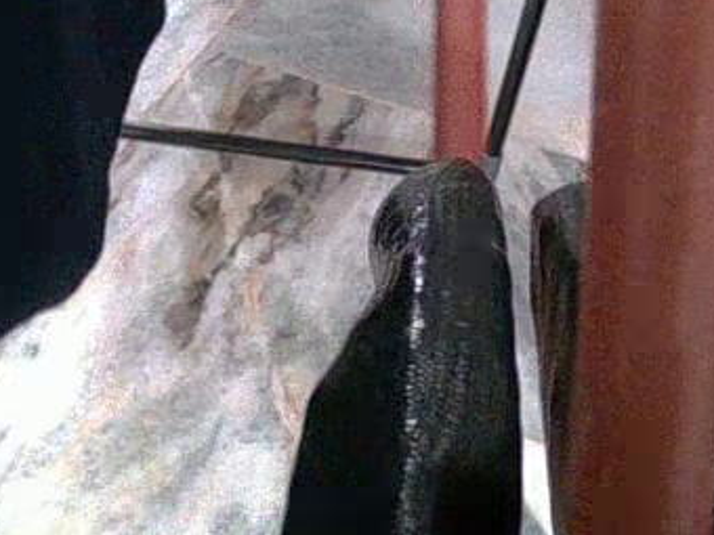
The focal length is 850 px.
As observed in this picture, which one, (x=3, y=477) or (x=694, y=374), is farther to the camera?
(x=3, y=477)

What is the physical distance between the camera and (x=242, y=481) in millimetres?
724

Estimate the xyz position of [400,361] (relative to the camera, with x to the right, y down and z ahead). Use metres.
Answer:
(0.003, 0.007, 0.065)

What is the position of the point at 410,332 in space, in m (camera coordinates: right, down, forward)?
(0.004, 0.005, 0.066)

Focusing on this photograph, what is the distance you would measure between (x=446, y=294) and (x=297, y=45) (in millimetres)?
849

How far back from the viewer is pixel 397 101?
867mm

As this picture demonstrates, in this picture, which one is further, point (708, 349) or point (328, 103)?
point (328, 103)

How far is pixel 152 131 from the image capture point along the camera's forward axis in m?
0.82

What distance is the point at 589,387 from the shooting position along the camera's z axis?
5.7cm

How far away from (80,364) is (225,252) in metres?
0.15

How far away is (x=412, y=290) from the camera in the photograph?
6.9 cm

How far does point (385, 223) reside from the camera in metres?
0.09

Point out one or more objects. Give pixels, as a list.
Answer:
- red hanger (660, 204)

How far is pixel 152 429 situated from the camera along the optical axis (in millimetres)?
733

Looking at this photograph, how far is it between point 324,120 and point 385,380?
80.5cm

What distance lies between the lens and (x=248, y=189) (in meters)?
0.82

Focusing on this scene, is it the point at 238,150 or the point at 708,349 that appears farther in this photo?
the point at 238,150

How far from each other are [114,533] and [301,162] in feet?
1.19
